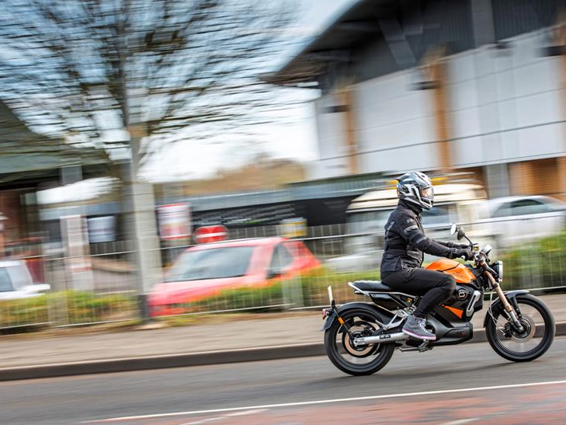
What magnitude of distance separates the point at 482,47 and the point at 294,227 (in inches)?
823

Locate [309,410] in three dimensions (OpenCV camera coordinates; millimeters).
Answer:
(207, 1549, 6405)

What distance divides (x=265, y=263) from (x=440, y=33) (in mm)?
23114

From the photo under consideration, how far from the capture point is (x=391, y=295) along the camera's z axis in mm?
7730

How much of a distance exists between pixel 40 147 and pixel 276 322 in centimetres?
447

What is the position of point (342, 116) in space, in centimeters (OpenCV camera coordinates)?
(288, -464, 3943)

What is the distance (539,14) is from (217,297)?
21225mm

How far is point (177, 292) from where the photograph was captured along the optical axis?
1273cm

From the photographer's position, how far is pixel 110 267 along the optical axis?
516 inches

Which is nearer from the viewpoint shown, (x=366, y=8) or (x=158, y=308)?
(x=158, y=308)

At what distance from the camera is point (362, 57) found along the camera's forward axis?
37641mm

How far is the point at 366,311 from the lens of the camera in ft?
25.5

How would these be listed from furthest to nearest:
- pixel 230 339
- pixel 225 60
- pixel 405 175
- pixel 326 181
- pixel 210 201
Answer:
pixel 210 201 → pixel 326 181 → pixel 225 60 → pixel 230 339 → pixel 405 175

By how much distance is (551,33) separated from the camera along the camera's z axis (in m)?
29.0

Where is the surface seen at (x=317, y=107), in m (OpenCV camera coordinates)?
(1.67, -5.13, 40.09)

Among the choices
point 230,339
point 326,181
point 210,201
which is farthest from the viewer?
point 210,201

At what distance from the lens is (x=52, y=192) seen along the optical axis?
1173 inches

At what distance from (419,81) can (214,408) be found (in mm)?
29679

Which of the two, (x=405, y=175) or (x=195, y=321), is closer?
(x=405, y=175)

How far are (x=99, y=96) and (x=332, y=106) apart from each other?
26918mm

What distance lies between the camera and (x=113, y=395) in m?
8.00

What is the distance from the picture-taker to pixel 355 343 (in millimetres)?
7767

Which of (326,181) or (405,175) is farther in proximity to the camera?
(326,181)
